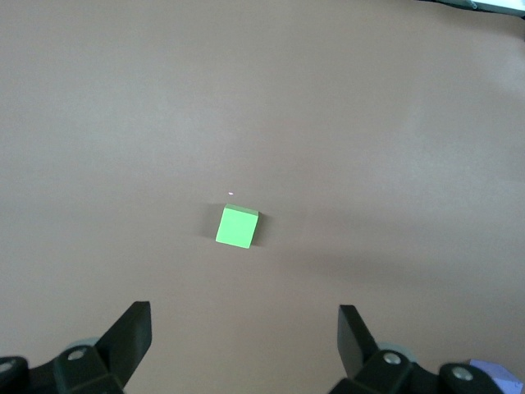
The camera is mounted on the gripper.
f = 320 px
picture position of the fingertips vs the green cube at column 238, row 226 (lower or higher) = lower
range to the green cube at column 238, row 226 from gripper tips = 39.6 centimetres
